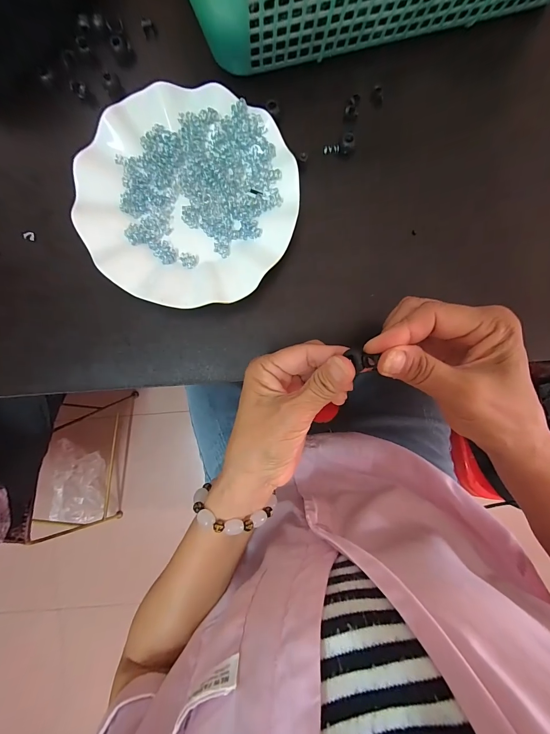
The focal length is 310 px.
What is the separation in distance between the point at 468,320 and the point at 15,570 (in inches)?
70.78

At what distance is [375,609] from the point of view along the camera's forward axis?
17.4 centimetres

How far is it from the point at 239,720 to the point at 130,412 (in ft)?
3.121

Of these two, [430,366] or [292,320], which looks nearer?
[430,366]

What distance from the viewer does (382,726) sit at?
147 millimetres

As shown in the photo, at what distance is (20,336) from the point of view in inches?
11.22

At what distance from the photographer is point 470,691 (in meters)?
0.138

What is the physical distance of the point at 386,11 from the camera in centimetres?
25.1

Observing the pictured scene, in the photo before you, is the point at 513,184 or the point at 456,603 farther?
the point at 513,184

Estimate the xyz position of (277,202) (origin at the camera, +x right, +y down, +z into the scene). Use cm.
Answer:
(0.2, -14.2, 27.0)

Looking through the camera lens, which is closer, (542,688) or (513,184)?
(542,688)

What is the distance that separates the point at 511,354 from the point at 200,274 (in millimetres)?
235

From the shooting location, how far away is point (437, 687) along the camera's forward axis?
144 millimetres

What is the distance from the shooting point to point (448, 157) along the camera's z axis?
295mm

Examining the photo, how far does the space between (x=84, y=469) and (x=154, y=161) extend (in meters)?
0.933

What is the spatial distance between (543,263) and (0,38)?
0.514 m

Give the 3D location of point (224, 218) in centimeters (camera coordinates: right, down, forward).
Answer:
(-4.5, -13.2, 27.7)

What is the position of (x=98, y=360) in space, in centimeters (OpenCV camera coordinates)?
(-16.0, -0.6, 28.4)

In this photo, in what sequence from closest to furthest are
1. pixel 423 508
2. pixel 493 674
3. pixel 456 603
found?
pixel 493 674 < pixel 456 603 < pixel 423 508

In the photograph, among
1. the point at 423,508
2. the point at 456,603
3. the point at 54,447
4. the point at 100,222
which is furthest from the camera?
the point at 54,447

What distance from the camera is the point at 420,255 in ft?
0.933

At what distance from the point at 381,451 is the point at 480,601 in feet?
0.578

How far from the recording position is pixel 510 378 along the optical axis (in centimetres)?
18.1
